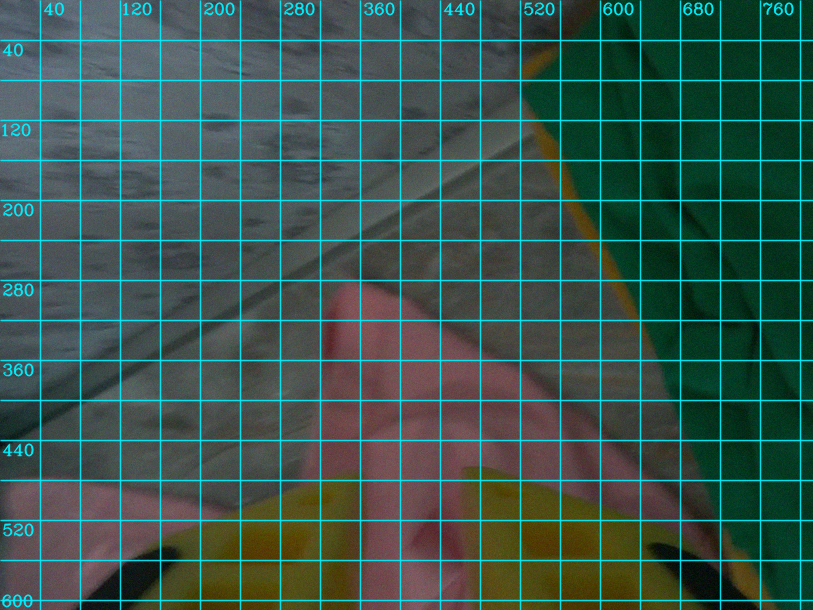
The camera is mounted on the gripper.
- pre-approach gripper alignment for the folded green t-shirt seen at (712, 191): 7.7 centimeters right, 4.5 centimeters up
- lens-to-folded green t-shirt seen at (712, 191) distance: 12.6 centimeters
